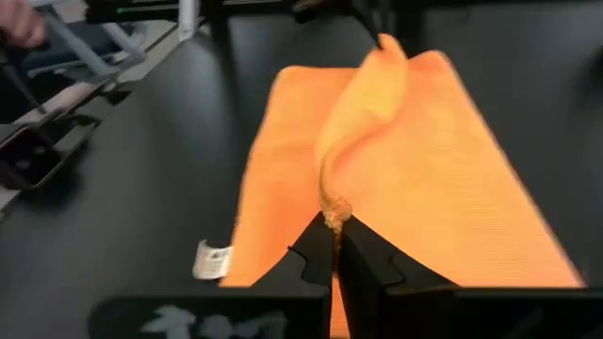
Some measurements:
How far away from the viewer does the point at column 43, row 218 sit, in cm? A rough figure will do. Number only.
24

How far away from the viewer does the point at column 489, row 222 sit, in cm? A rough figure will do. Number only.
20

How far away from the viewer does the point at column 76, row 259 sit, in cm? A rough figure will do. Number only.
22

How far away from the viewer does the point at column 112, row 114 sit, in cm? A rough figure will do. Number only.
34

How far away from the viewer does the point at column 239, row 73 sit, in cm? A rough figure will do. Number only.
38

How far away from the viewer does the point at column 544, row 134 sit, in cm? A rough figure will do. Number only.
26

